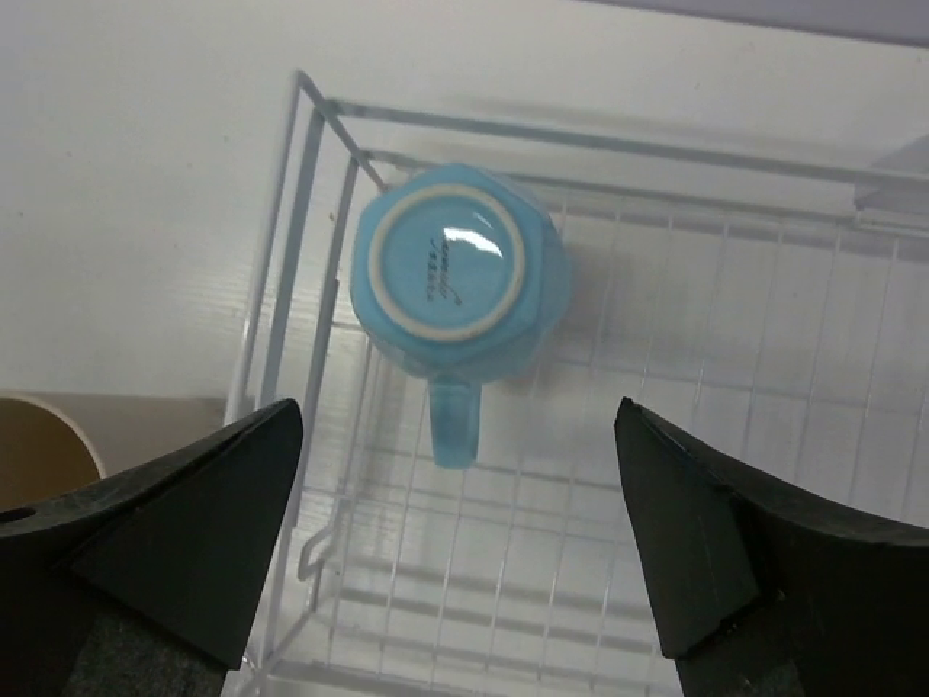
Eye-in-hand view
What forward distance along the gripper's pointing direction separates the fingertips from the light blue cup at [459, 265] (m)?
0.044m.

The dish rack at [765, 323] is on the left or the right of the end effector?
Should be right.

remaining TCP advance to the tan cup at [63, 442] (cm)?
5.1cm in the pointing direction.

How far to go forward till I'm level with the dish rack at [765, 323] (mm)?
It's 130mm.

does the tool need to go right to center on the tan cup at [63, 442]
No

